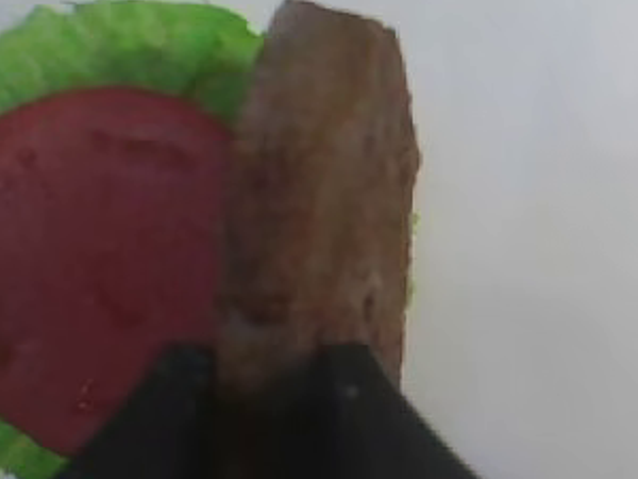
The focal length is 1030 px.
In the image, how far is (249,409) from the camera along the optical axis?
0.12 metres

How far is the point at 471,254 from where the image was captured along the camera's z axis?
0.24 metres

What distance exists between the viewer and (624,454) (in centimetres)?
24.4

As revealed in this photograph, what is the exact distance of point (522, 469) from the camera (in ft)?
0.81

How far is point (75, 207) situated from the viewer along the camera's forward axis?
22.4cm

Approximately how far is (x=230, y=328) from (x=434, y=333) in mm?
134

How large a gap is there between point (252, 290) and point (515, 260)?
135 mm

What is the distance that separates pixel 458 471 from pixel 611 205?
0.517 feet

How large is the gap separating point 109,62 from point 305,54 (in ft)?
0.36

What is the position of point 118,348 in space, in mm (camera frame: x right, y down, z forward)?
(-44, 24, 227)

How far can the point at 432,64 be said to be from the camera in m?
0.23

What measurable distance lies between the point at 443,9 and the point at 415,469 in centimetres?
16.0

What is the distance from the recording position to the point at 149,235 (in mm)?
223

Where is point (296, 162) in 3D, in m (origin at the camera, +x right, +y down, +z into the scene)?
(-0.003, -0.009, 0.117)

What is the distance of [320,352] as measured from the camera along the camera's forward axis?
0.378 feet

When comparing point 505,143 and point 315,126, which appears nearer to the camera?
point 315,126

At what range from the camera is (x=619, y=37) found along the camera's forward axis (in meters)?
0.23

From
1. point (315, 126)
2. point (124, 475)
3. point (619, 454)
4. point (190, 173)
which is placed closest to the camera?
point (124, 475)

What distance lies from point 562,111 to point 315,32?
0.376ft

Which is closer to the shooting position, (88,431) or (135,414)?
(135,414)

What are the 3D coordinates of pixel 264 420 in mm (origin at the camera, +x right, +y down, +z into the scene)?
(-6, 20, 116)

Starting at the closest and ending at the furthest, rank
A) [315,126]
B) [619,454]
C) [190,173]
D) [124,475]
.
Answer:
[124,475] → [315,126] → [190,173] → [619,454]
